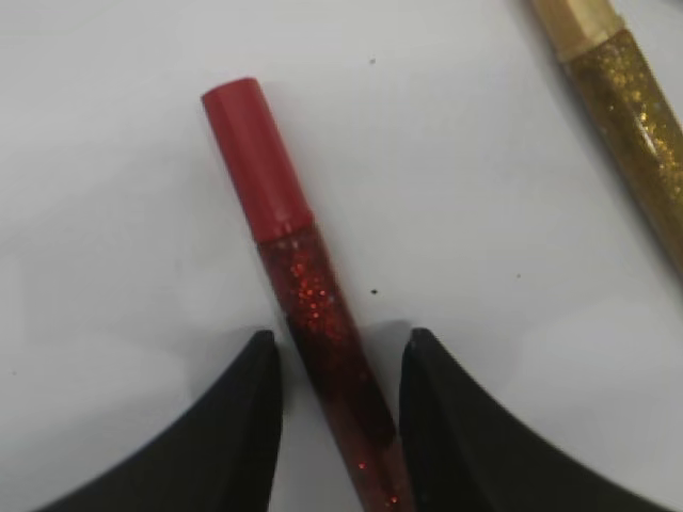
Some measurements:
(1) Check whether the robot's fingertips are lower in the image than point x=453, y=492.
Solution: no
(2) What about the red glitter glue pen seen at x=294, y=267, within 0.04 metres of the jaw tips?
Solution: yes
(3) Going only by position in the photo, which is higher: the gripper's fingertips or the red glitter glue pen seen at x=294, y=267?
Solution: the red glitter glue pen seen at x=294, y=267
